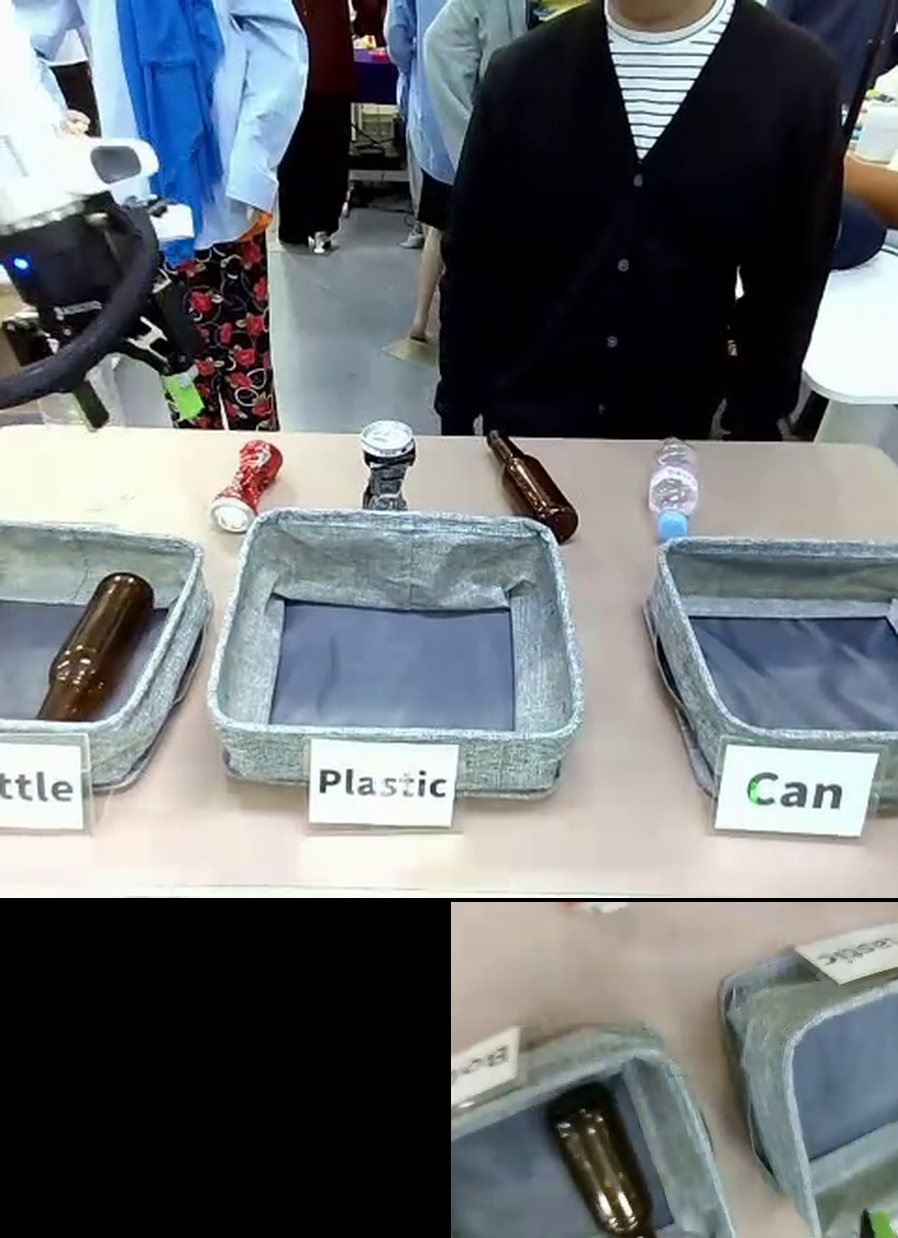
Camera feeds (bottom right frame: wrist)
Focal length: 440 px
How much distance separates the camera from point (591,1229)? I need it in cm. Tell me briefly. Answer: Relative to the camera, point (591,1229) sits at a depth of 38.3 cm.
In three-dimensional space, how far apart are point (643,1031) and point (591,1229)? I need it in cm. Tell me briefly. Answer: Measured in 3D, the distance from point (643,1031) to point (591,1229) is 18.7 cm.
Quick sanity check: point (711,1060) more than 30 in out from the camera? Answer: No
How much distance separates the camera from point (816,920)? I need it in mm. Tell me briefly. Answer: The camera sees point (816,920) at a depth of 350 mm.
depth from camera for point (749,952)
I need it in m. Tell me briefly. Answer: The distance from the camera to point (749,952) is 0.348 m.
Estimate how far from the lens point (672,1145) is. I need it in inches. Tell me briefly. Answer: The distance from the camera to point (672,1145) is 14.4 in.
